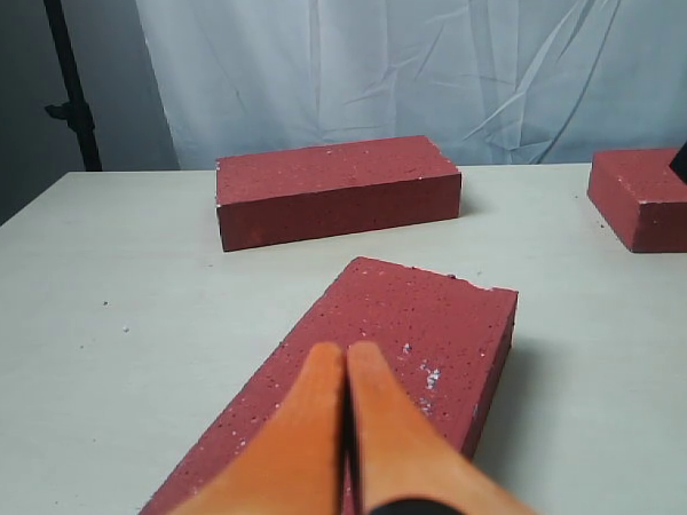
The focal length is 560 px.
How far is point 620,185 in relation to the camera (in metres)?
0.514

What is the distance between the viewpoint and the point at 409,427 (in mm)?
83

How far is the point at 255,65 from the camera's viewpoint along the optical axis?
0.694 metres

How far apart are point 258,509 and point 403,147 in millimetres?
569

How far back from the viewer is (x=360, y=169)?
558 mm

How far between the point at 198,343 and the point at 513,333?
0.769 feet

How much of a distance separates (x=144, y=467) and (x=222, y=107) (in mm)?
506

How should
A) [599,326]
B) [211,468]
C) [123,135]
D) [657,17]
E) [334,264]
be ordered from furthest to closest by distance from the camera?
[123,135]
[657,17]
[334,264]
[599,326]
[211,468]

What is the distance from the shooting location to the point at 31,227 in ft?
1.985

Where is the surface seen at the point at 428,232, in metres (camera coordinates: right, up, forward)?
(0.083, 0.024, 0.550)

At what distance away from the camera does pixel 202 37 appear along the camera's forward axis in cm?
68.2

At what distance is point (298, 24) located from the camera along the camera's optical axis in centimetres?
66.3

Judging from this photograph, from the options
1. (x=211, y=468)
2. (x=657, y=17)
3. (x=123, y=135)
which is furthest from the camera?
(x=123, y=135)

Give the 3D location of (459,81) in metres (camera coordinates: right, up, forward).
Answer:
(0.141, 0.214, 0.681)

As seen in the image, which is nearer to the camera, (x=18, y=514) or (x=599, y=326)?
(x=18, y=514)

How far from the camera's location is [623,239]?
51.4cm

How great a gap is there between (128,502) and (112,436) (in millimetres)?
53

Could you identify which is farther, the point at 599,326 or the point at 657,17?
the point at 657,17

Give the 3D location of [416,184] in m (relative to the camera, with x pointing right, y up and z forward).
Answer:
(0.069, 0.069, 0.535)

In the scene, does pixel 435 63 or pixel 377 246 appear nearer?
pixel 377 246

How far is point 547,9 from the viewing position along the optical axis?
63.0 cm

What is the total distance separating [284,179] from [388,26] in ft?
0.814

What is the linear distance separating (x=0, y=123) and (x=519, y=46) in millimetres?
715
